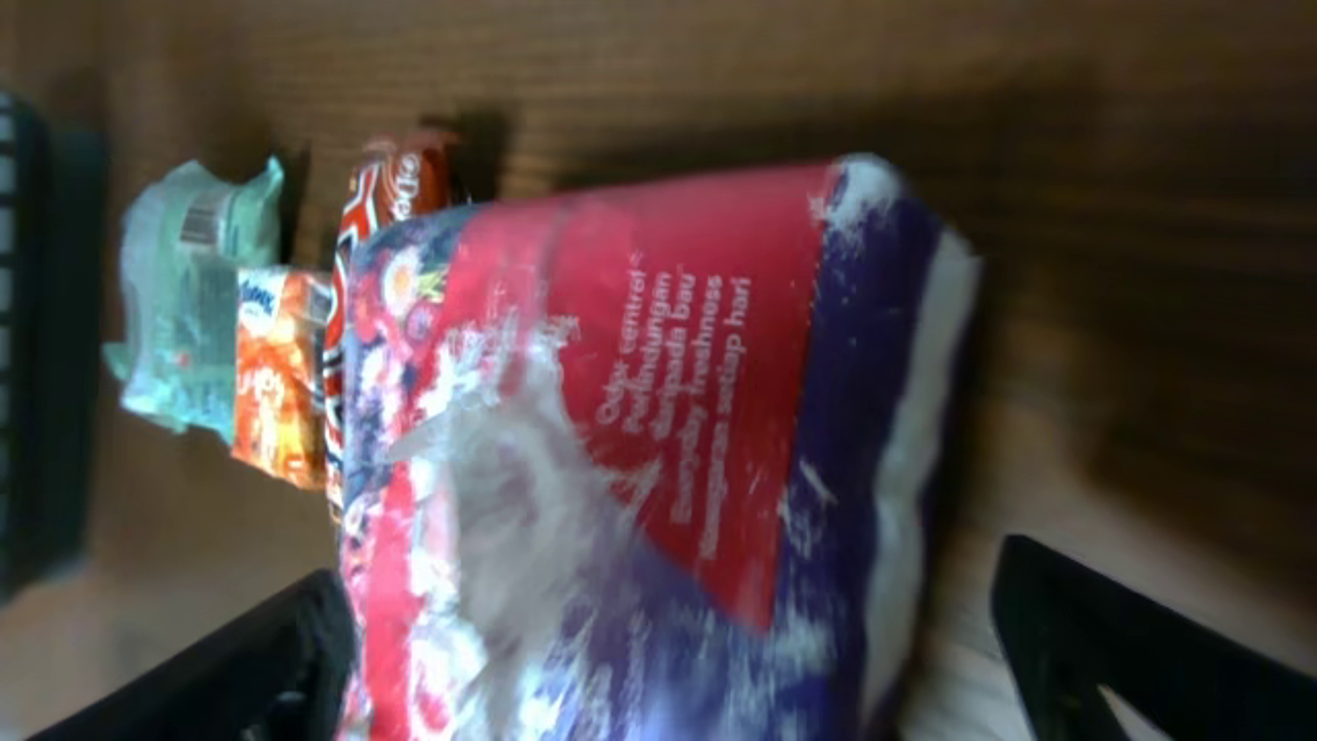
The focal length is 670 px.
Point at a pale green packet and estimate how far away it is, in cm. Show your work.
Pixel: (202, 219)
Endpoints: (170, 426), (210, 174)
Size in pixels = sqrt((210 - 170)**2 + (426 - 174)**2) = 255 px
Physical size ~ 10.5 cm
Distance = focal length * physical size / size in pixels = 670 * 10.5 / 255 = 27.6 cm
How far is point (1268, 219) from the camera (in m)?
0.094
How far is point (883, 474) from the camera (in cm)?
8.9
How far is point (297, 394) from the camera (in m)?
0.215
